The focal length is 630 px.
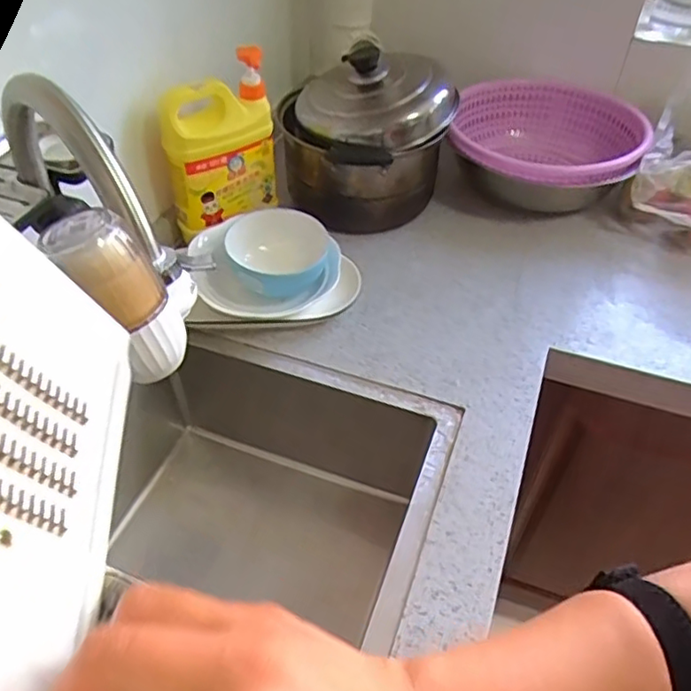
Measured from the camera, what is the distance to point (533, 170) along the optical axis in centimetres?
86.8

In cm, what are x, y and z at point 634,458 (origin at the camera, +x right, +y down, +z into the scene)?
(41.2, 16.1, 89.6)

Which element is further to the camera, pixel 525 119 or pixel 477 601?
pixel 525 119

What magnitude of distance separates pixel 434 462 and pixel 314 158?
1.432 ft

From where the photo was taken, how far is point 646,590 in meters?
0.289

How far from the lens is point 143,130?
0.826 m

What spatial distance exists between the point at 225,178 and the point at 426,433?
0.414 metres

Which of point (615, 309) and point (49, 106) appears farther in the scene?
point (615, 309)

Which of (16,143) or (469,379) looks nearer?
(16,143)

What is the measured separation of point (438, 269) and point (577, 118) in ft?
1.369

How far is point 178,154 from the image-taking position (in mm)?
765

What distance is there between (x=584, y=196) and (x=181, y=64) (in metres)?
0.614

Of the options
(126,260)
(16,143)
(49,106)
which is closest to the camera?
(126,260)

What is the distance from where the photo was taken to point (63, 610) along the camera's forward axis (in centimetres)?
23.9

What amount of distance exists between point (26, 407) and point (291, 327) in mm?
519

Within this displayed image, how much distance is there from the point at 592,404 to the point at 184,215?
0.595m

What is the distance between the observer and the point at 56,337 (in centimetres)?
28.2

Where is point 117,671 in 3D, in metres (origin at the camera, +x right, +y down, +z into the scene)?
(-0.070, 0.101, 0.194)

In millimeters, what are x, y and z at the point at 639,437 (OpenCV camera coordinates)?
(399, 125, 855)

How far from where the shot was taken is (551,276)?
2.861ft

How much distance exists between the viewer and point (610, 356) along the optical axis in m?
0.776

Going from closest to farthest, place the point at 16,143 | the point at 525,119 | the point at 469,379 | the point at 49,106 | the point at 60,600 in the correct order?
the point at 60,600, the point at 49,106, the point at 16,143, the point at 469,379, the point at 525,119

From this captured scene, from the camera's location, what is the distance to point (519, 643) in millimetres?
270
